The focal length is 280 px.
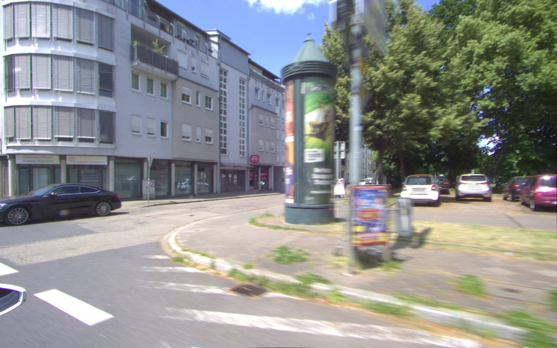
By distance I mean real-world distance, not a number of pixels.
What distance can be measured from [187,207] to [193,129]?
947 centimetres

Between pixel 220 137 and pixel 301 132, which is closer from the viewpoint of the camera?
pixel 301 132

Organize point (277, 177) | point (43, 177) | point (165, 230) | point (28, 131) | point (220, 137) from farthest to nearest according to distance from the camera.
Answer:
1. point (277, 177)
2. point (220, 137)
3. point (43, 177)
4. point (28, 131)
5. point (165, 230)

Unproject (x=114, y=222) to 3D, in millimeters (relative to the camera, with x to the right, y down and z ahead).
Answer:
(-5940, 1505, 10298)

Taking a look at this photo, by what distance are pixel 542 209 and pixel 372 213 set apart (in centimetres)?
1331

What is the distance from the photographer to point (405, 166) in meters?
33.9

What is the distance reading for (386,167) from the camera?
108 ft

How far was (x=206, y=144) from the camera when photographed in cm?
2408

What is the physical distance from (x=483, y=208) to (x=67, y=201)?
17839mm

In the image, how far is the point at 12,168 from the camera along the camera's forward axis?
54.4ft

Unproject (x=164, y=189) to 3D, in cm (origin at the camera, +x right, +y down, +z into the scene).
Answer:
(-870, 75, 2162)

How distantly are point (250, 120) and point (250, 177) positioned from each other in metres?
5.88

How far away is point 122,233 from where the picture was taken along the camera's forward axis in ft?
27.1

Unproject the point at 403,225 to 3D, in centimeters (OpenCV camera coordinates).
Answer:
(271, 98, 622)

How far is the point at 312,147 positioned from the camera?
7896 mm

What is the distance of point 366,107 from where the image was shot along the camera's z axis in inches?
179

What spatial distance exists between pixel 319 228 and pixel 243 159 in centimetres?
2282

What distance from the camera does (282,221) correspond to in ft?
28.2

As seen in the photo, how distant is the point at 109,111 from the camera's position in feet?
57.6

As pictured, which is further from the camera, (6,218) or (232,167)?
(232,167)

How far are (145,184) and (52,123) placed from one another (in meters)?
5.99

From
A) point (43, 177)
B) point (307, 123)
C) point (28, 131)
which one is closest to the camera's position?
point (307, 123)

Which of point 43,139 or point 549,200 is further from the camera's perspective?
point 43,139
